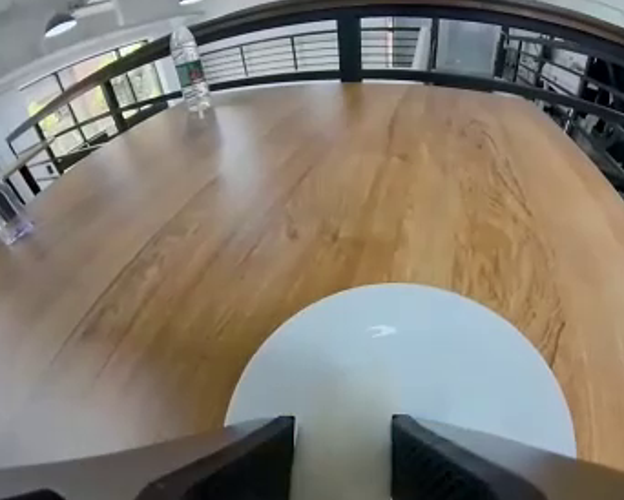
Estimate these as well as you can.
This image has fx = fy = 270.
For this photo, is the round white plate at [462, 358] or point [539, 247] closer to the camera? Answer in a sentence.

Looking at the round white plate at [462, 358] and point [539, 247], the camera sits closer to the round white plate at [462, 358].

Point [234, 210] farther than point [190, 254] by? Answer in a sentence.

In this image, point [234, 210] is behind point [190, 254] by roughly 3.6cm.

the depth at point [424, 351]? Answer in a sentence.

From the viewpoint of this photo, point [424, 351] is 10.8cm away.

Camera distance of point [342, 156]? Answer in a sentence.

The camera is separated from point [342, 156] by 30.1cm.

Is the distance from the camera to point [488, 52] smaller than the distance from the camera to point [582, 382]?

No

